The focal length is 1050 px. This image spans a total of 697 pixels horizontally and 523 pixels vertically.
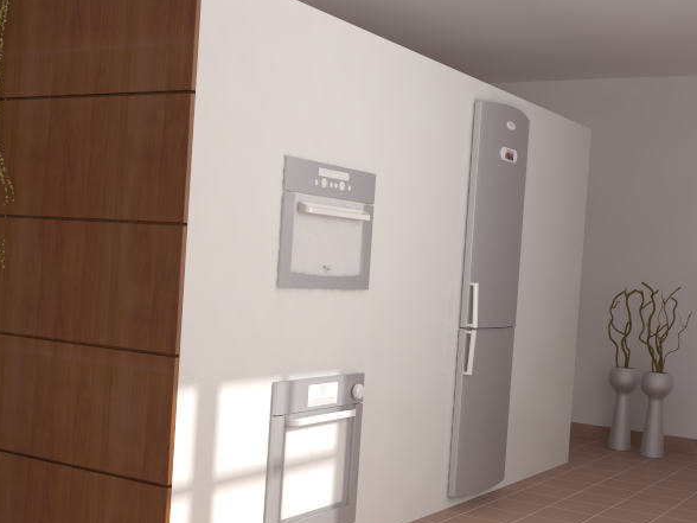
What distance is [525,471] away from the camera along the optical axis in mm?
5729

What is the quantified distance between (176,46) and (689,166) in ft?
15.5

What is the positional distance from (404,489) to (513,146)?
1756 millimetres

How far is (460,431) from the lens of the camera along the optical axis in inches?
192

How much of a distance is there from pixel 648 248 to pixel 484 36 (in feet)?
6.45

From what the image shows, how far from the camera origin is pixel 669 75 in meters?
7.10

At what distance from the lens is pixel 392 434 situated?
4394mm

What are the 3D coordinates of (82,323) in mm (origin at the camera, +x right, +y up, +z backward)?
(-860, -199, -3376)

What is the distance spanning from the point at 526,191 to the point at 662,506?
5.67ft

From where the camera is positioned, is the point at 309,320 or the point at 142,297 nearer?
the point at 142,297

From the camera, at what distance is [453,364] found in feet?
16.0

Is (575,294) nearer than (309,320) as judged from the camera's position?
No

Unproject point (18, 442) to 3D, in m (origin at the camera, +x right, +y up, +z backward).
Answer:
(-1.11, -0.61, -3.51)

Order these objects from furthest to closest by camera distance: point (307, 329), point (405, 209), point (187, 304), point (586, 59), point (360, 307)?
point (586, 59) → point (405, 209) → point (360, 307) → point (307, 329) → point (187, 304)

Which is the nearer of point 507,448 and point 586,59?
point 507,448

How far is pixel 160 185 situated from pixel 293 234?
601 millimetres

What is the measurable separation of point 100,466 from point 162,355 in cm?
44

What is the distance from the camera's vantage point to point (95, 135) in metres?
3.37

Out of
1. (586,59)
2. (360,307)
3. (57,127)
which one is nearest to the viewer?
(57,127)

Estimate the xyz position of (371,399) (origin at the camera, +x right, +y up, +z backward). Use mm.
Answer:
(93, -554, -4221)

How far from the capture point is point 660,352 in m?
6.75

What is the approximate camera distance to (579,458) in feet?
21.3

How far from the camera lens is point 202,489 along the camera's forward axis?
10.9 feet
